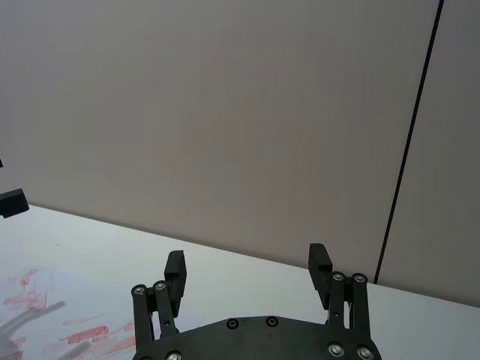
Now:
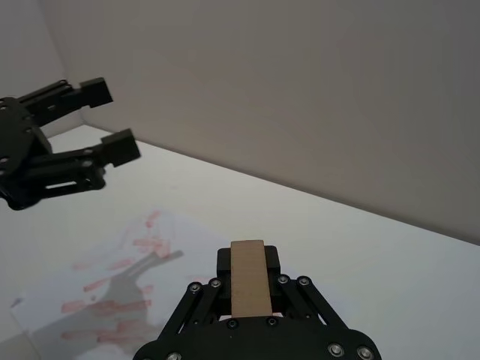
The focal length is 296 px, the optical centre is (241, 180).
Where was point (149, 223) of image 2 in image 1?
[24, 281]
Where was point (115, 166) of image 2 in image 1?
[5, 217]
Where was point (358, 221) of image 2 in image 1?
[221, 257]
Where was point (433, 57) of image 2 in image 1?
[254, 137]
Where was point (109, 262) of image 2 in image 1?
out of view
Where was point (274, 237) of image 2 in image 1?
[151, 277]
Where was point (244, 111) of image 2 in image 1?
[125, 172]
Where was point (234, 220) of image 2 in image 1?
[115, 267]
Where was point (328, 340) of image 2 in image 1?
on the gripper
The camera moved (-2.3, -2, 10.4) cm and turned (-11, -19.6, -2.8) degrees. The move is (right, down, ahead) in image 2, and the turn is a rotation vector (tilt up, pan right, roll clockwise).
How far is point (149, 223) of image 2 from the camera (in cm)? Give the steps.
Same point in image 1: (24, 281)
Lens distortion: small
Corrected for the turn = (24, 281) rotated by (11, 19.6, 2.8) degrees = (155, 203)
Shift in y = 203 - 223 = -20 px
Pixels from centre = 203 - 180 = 23 px
Depth = (focal length * move down - pixels from centre * move ahead) / shift = (296 * (-2) - 23 * 10.4) / (-20) = (-592 - 239.2) / (-20) = -831.2 / (-20) = 41.6 cm
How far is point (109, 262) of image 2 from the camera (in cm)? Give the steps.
Same point in image 1: out of view, so can't triangulate
Estimated depth: about 36.5 cm
